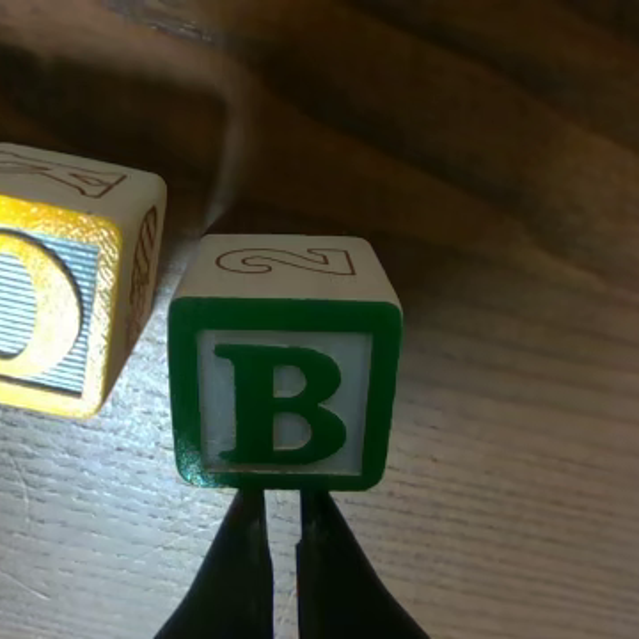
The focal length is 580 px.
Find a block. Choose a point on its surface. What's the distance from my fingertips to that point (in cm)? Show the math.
Where the fingertips would meet: at (264, 528), depth ≈ 9.5 cm
Block: at (284, 309), depth ≈ 7.2 cm
Ahead = object depth − fingertip depth = 7.2 − 9.5 = -2.3 cm
Right of the fingertips ≈ 0.3 cm
Down from the fingertips ≈ -3.6 cm
Distance = √(ahead² + right² + down²) = √((-2.3)² + 0.3² + (-3.6)²) = 4.3 cm
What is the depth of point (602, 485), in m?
0.119
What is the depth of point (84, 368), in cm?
7.7
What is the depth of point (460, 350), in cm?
10.8
